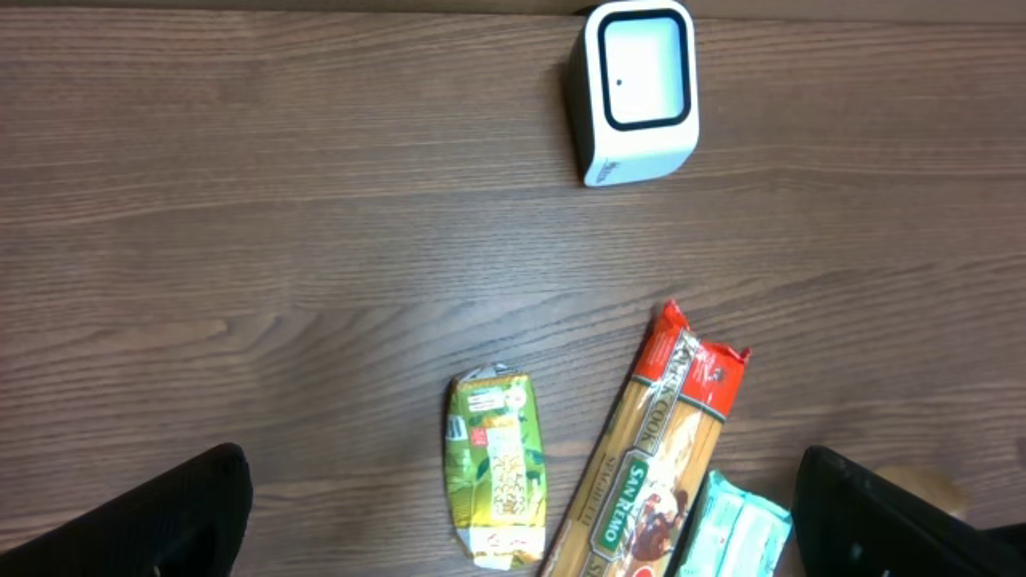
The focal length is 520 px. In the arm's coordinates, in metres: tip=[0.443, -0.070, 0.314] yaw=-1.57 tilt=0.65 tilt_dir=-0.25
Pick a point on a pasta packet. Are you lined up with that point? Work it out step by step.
Pasta packet: at (492, 433)
Going straight down, the gripper lands at: (436, 402)
Gap right in the picture: about 0.039 m
Gap up in the picture: about -0.020 m
Picture right, in the arm's axes = (cos(yaw), sin(yaw)) = (cos(-1.57), sin(-1.57)) = (0.001, -1.000)
Picture up, in the arm's axes = (-sin(yaw), cos(yaw)) = (1.000, 0.001)
Move = gap right * picture right + gap up * picture up = 0.039 * (0.001, -1.000) + (-0.020) * (1.000, 0.001) = (-0.020, -0.039) m
Target = tip + move = (0.443, -0.070) + (-0.020, -0.039) = (0.423, -0.109) m
Length of the move = sqrt((-0.020)^2 + (-0.039)^2) = 0.044 m
Lined up (within 0.02 m)? 0.044 >= 0.02, so no
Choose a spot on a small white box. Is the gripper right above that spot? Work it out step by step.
Small white box: at (632, 82)
Going straight down, the gripper lands at: (436, 402)
Gap right in the picture: about 0.134 m
Gap up in the picture: about 0.240 m
Picture right, in the arm's axes = (cos(yaw), sin(yaw)) = (cos(-1.57), sin(-1.57)) = (0.001, -1.000)
Picture up, in the arm's axes = (-sin(yaw), cos(yaw)) = (1.000, 0.001)
Move = gap right * picture right + gap up * picture up = 0.134 * (0.001, -1.000) + 0.240 * (1.000, 0.001) = (0.240, -0.134) m
Target = tip + move = (0.443, -0.070) + (0.240, -0.134) = (0.683, -0.204) m
Length of the move = sqrt(0.240^2 + (-0.134)^2) = 0.275 m
Lined up (within 0.02 m)? 0.275 >= 0.02, so no
